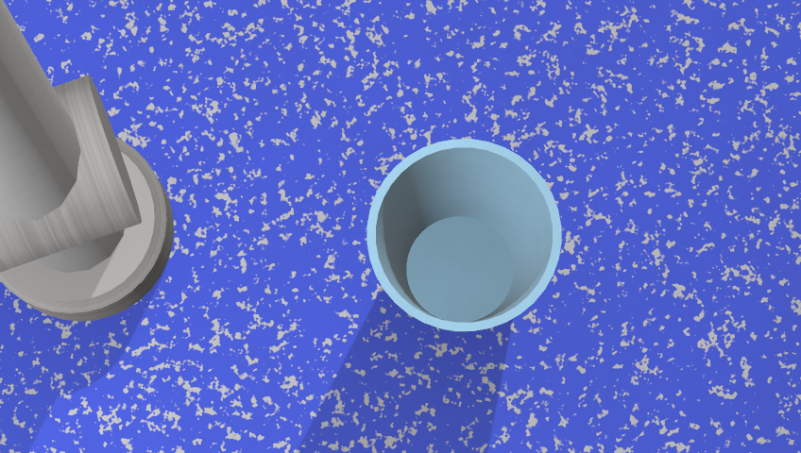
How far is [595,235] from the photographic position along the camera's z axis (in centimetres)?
93.3

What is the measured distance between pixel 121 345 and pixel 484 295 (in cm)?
13.7

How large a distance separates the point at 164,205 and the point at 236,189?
4.1cm

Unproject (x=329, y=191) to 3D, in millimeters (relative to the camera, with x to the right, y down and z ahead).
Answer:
(-27, -13, 936)

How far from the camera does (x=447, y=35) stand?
94.5 cm

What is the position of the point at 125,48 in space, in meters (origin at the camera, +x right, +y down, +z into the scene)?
(-0.105, -0.068, 0.945)

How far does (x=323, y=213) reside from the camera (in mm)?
935

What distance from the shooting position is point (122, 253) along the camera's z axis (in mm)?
898

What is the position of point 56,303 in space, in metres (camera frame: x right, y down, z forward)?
(-0.125, 0.028, 0.897)

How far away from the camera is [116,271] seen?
2.944 ft

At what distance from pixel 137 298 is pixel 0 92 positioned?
9.35 inches

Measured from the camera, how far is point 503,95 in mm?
941

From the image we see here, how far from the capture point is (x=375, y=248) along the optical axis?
837 mm

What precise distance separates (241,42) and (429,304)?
0.124 meters

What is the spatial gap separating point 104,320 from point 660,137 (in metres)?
0.221

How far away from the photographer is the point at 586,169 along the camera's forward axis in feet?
3.074

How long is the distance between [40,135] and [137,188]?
165 mm

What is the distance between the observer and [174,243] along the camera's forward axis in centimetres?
93.4
